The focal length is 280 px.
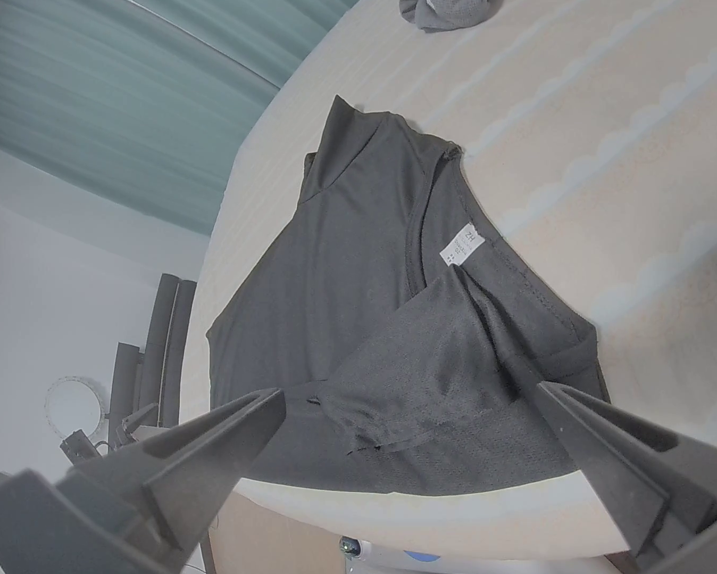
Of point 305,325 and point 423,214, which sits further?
point 305,325

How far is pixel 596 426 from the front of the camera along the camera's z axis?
0.051m

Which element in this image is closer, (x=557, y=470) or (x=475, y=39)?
(x=557, y=470)

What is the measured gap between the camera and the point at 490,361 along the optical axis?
5.51 inches

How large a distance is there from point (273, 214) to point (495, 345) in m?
0.464

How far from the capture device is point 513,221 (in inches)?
6.10

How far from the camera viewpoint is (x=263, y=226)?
53.2 centimetres

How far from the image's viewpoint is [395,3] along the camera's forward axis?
16.82 inches

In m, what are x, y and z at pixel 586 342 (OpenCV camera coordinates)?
(0.109, 0.030, 0.105)

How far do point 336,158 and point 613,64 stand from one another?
1.027ft

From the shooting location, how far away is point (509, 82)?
17.2 cm

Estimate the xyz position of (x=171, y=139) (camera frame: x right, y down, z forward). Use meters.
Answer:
(-1.359, -0.974, 1.600)

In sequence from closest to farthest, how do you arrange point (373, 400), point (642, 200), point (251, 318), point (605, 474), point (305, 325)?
point (605, 474)
point (642, 200)
point (373, 400)
point (305, 325)
point (251, 318)

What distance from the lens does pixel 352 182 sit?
30.1cm

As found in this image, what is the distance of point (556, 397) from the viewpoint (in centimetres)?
7.0

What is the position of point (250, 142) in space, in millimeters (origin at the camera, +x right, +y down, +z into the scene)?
(-505, -628, 1118)

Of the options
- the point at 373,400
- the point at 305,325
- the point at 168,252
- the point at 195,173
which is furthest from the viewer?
the point at 168,252

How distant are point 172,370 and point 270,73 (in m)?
2.131

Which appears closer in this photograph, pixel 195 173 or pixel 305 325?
pixel 305 325

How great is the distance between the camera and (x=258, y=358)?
0.380 meters

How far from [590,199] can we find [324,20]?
1612mm

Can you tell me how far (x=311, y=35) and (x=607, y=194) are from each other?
1643mm

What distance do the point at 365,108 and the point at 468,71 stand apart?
17.5 centimetres
